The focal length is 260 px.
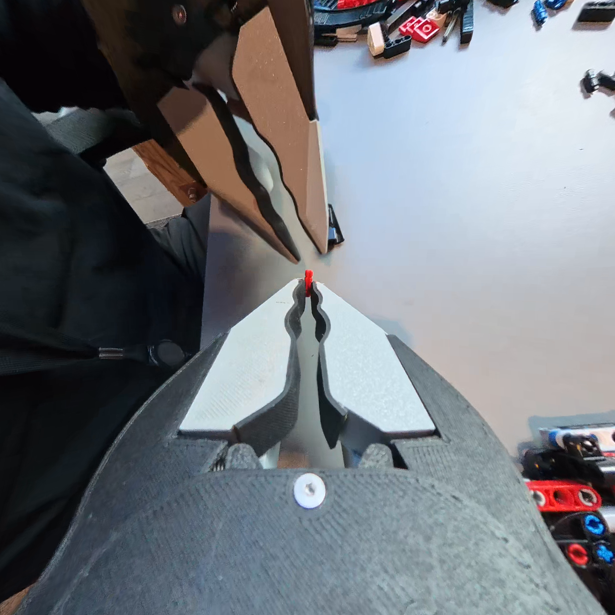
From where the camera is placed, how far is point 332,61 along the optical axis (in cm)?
25.6

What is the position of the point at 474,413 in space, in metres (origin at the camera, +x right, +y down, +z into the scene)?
(0.043, 0.028, 0.068)

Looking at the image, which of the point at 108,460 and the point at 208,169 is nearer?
the point at 108,460

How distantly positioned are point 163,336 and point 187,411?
186 mm

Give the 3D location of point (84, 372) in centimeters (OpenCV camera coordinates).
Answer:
(-15.1, 4.4, 18.0)

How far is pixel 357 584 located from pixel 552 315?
163mm

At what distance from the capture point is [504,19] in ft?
0.724

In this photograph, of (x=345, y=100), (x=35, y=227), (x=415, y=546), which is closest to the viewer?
(x=415, y=546)

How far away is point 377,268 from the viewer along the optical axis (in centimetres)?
17.2

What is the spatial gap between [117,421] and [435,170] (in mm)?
290

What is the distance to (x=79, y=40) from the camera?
0.218m

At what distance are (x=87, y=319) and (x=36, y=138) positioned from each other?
0.406 ft

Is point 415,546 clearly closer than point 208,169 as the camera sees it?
Yes

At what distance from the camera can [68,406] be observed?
171 mm

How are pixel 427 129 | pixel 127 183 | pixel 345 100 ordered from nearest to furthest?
1. pixel 427 129
2. pixel 345 100
3. pixel 127 183

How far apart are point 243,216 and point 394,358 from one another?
0.369ft

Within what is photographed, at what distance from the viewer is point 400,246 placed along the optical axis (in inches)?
6.83

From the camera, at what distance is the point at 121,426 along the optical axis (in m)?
0.196

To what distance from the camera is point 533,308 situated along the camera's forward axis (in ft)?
0.468

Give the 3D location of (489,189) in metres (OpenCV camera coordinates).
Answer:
(0.119, -0.078, 0.173)

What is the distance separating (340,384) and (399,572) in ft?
0.134

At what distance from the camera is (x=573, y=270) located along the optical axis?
0.144 meters

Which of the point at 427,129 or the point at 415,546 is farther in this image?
the point at 427,129
